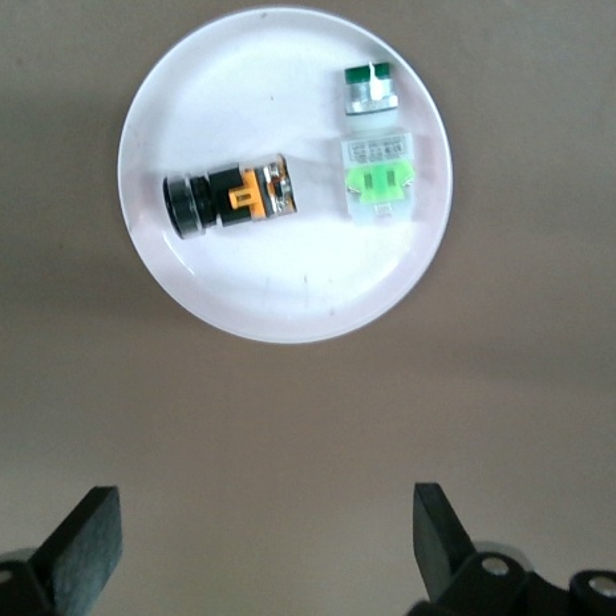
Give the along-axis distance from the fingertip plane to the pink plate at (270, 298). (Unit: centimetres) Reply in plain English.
The along-axis distance from the fingertips to the pink plate at (270, 298) works out to 16.9 cm.
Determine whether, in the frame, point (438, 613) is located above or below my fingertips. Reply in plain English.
Point (438, 613) appears below the fingertips in the frame.
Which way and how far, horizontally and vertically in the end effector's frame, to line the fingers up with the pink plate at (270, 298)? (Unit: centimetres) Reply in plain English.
To line the gripper up with the pink plate at (270, 298) in its own frame, it should move 1.0 cm to the left and 5.1 cm up.
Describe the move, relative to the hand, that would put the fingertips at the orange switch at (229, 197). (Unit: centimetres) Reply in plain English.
In gripper coordinates, the offset from the fingertips to the orange switch at (229, 197) is 2.8 cm to the left, 10.8 cm up and 11.5 cm forward.
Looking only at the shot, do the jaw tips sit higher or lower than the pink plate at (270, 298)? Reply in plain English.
In the shot, the jaw tips appear lower than the pink plate at (270, 298).
